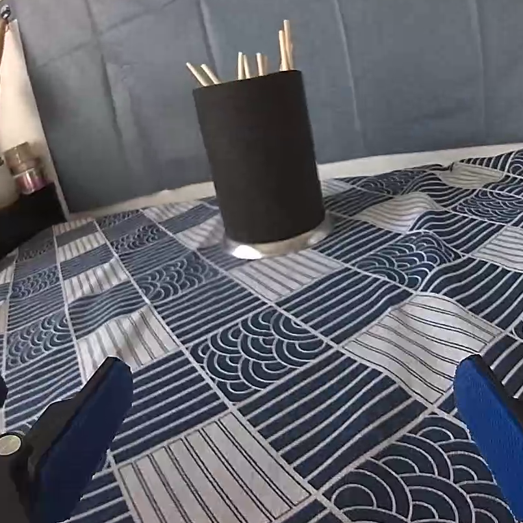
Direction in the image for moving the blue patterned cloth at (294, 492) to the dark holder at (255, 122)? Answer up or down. up
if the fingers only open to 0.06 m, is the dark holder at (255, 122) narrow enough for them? no
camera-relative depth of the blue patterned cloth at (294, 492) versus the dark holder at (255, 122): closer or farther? closer
